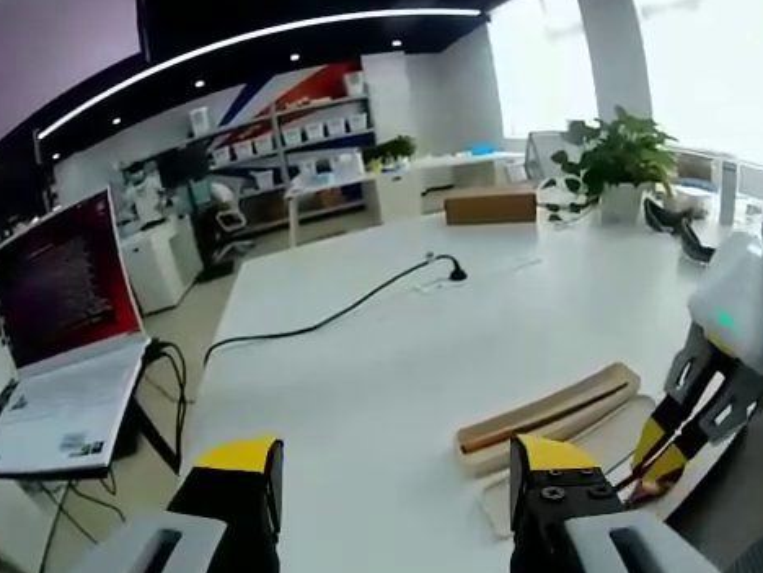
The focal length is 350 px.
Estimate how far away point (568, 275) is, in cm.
67.9
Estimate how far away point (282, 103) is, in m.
4.75
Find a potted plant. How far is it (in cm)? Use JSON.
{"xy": [625, 157], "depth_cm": 85.6}
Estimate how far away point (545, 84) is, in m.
3.28
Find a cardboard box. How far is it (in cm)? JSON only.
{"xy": [494, 204], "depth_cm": 106.9}
